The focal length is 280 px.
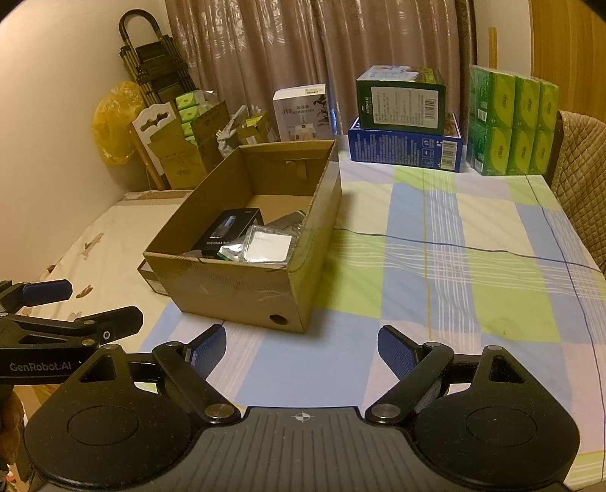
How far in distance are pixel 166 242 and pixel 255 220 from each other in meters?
0.17

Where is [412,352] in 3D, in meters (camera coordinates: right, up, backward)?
(0.039, -0.032, -0.091)

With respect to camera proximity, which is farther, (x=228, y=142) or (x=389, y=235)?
(x=228, y=142)

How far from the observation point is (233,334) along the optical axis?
1.256ft

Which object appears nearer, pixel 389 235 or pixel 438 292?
pixel 438 292

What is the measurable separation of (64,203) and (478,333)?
1.82 m

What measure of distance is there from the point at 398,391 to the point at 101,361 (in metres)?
0.09

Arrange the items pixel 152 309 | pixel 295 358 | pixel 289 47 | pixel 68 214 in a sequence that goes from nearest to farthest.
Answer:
pixel 295 358 < pixel 152 309 < pixel 68 214 < pixel 289 47

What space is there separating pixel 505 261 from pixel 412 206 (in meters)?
0.21

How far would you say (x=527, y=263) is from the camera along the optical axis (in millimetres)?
377

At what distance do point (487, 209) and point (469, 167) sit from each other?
0.625 feet

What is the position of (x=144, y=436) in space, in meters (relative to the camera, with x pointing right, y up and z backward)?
(-0.032, -0.036, -0.043)

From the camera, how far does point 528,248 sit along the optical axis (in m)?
0.40

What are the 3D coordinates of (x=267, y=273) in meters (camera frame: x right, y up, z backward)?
(-0.036, -0.012, -0.291)

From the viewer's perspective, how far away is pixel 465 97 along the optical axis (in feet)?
3.80

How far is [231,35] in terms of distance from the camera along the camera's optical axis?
1.32m

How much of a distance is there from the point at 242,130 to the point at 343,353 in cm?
115.2

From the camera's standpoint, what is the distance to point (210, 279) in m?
0.33

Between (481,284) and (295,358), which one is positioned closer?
(295,358)

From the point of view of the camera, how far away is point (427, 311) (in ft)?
1.19

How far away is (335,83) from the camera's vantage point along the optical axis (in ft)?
4.58

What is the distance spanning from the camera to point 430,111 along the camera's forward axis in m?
0.51

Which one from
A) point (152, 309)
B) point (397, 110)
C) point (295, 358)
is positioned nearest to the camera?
point (295, 358)
